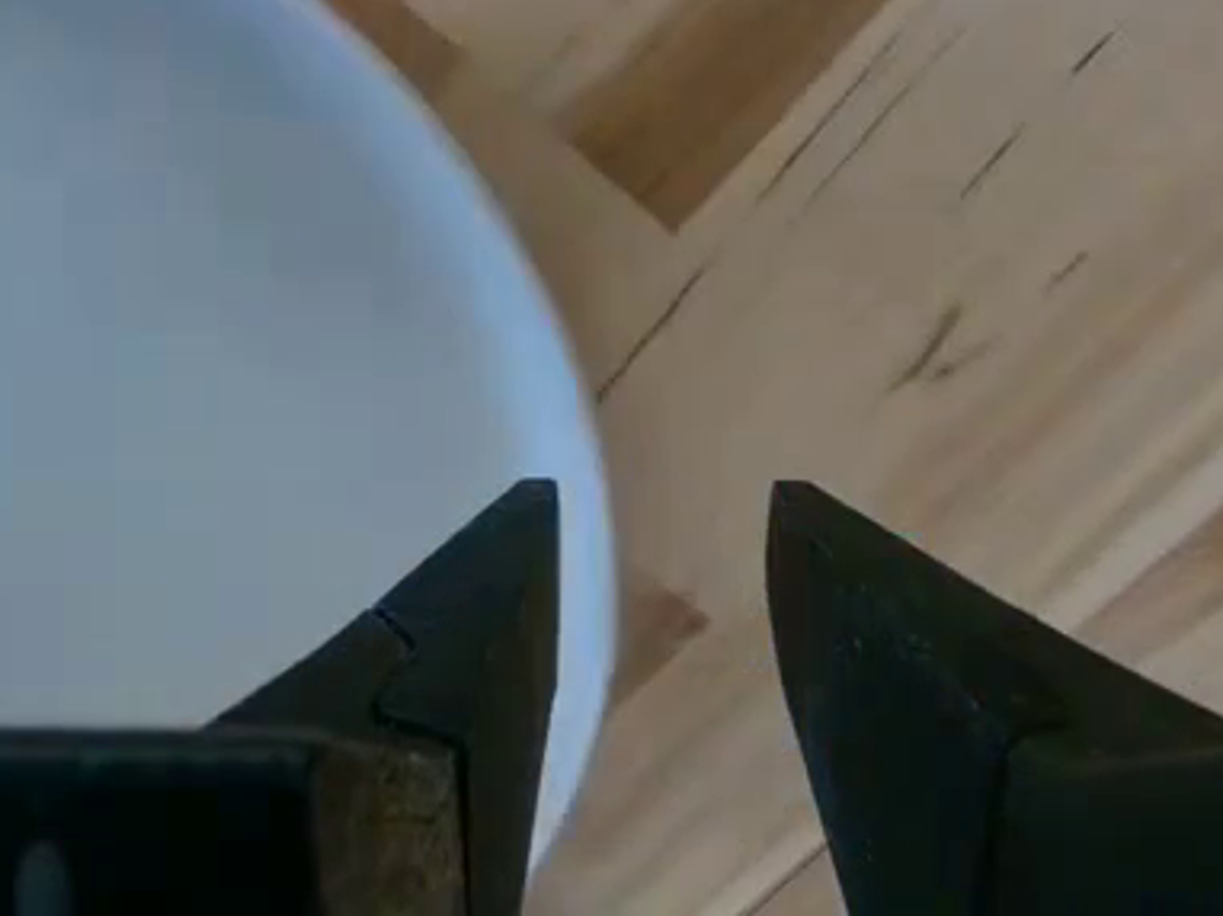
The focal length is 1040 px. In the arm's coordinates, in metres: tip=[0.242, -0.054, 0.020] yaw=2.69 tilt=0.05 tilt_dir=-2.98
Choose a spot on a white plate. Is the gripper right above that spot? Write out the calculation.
White plate: at (59, 360)
Spot straight below the gripper: (646, 402)
Error right in the image ≈ -0.078 m
Error up in the image ≈ 0.009 m
Image right, in the arm's axes = (cos(yaw), sin(yaw)) = (cos(2.69), sin(2.69)) = (-0.900, 0.436)
Image up, in the arm's axes = (-sin(yaw), cos(yaw)) = (-0.436, -0.900)
Move = error right * image right + error up * image up = -0.078 * (-0.900, 0.436) + 0.009 * (-0.436, -0.900) = (0.066, -0.042) m
Goal = tip + move = (0.242, -0.054) + (0.066, -0.042) = (0.308, -0.096) m
Length of the move = sqrt(0.066^2 + (-0.042)^2) = 0.078 m
Lined up (within 0.02 m)? 0.078 >= 0.02, so no
